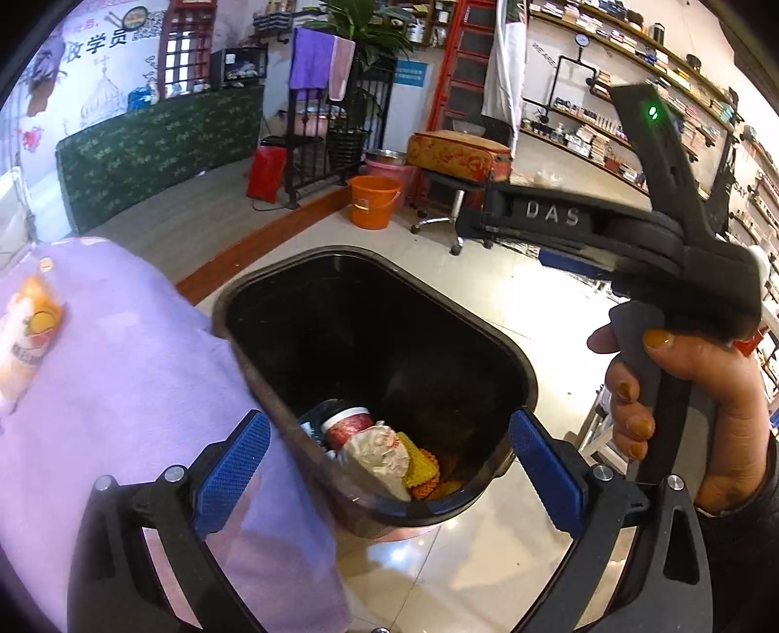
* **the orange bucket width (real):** 26.0 centimeters
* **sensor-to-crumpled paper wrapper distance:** 33.4 centimeters
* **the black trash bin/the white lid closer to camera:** the black trash bin
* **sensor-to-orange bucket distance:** 154.0 centimeters
